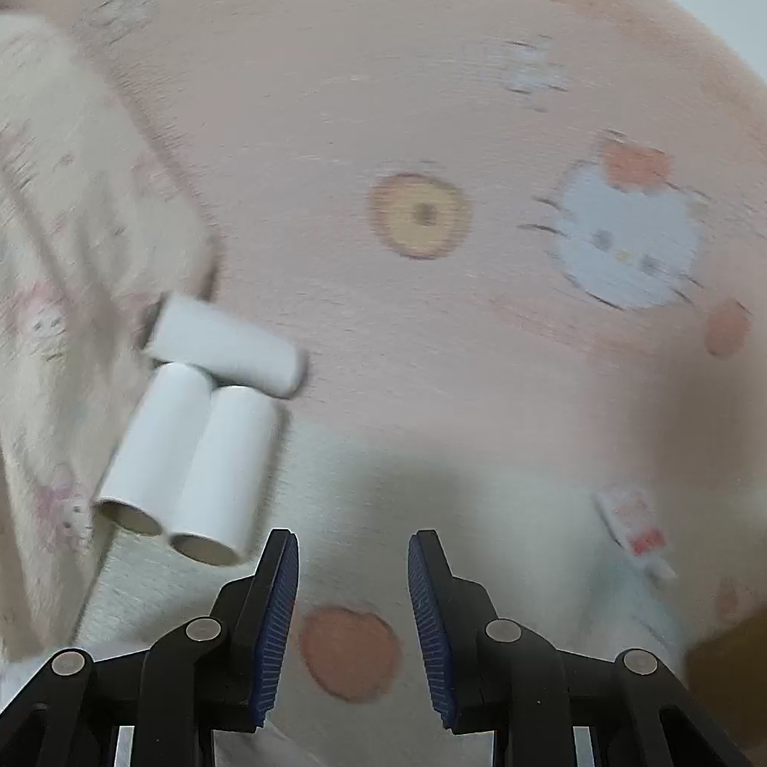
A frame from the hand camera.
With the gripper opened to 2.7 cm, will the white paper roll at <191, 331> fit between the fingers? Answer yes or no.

no

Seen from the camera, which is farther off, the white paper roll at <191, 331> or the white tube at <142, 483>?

the white paper roll

